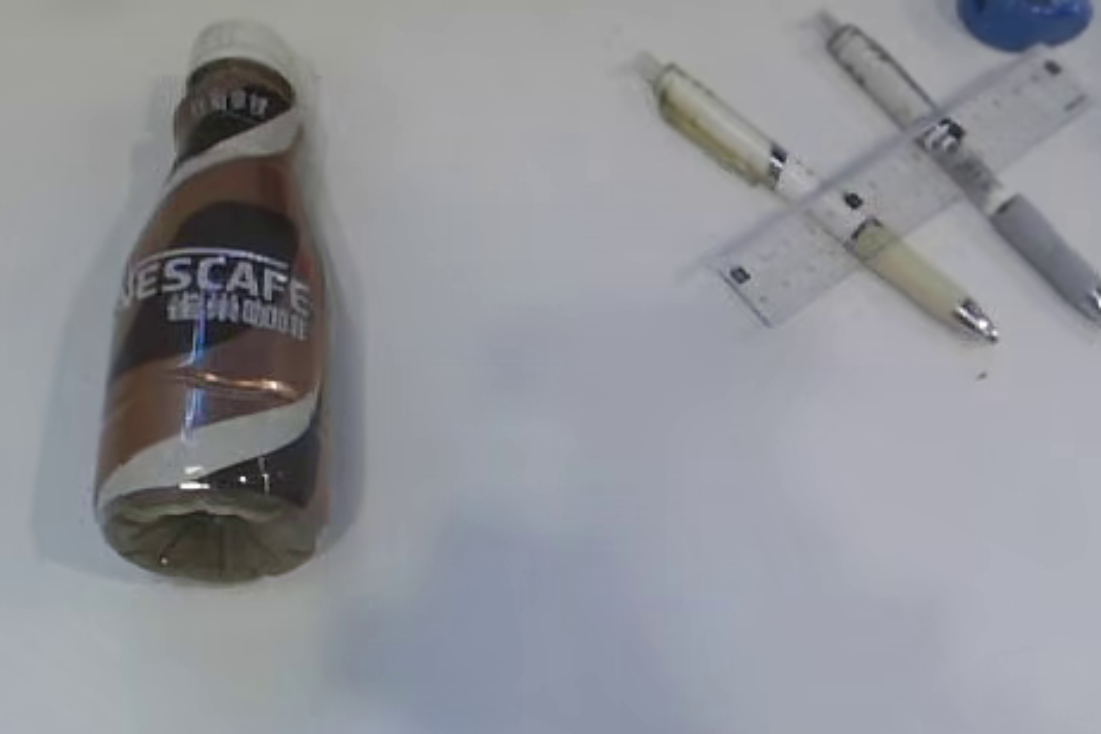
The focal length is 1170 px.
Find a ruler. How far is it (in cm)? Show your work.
Location: (790, 263)
Endpoints: (877, 149), (925, 220)
Size in pixels = sqrt((925 - 877)**2 + (220 - 149)**2) = 86 px
Real size ~ 2.9 cm
Distance = focal length * real size / size in pixels = 1170 * 2.9 / 86 = 39.5 cm
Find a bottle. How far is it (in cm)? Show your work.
Location: (213, 477)
Endpoints: (120, 301), (325, 301)
Size in pixels = 325 - 120 = 205 px
Real size ~ 5.2 cm
Distance = focal length * real size / size in pixels = 1170 * 5.2 / 205 = 29.7 cm
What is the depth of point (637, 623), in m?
0.332
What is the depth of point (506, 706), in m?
0.320
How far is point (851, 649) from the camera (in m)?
0.335
